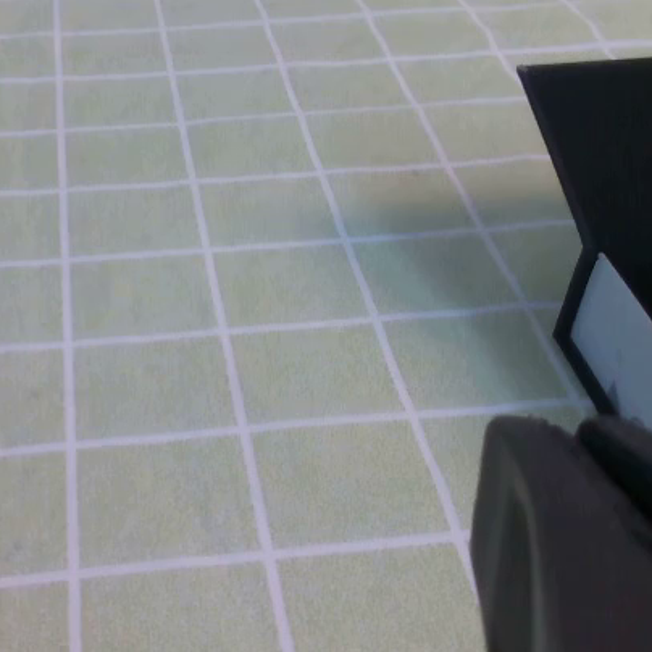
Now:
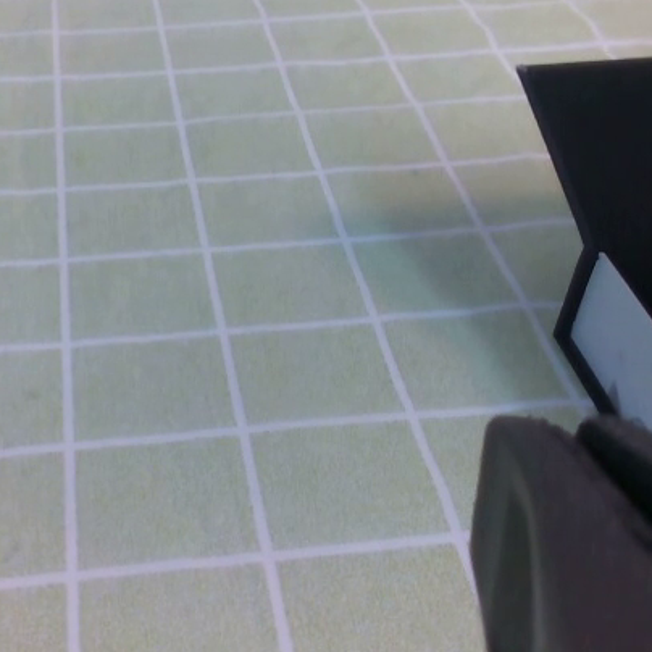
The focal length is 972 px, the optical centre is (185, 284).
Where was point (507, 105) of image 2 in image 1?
[507, 106]
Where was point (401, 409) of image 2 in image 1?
[401, 408]
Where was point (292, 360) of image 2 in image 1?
[293, 360]
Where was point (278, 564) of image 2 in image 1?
[278, 562]
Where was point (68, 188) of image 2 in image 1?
[70, 188]
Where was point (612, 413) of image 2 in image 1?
[611, 414]
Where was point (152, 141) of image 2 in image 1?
[153, 142]
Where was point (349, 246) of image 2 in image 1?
[349, 246]
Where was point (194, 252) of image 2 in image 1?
[195, 252]
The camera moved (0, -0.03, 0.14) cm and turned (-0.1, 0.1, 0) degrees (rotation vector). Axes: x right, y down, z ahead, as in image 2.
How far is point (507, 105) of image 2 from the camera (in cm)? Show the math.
Match in image 1: (507, 106)
Lens distortion: small
Corrected for the turn = (507, 106) rotated by (0.1, -0.1, 0) degrees = (505, 104)
Disparity in x = 505 - 507 = -2 px, too small to triangulate
Depth by eye ~ 41.5 cm
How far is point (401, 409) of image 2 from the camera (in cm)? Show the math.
Match in image 1: (401, 408)
Lens distortion: small
Corrected for the turn = (401, 408) rotated by (0.1, -0.1, 0) degrees = (399, 406)
Disparity in y = 406 - 409 = -3 px, too small to triangulate
Depth by eye ~ 29.2 cm
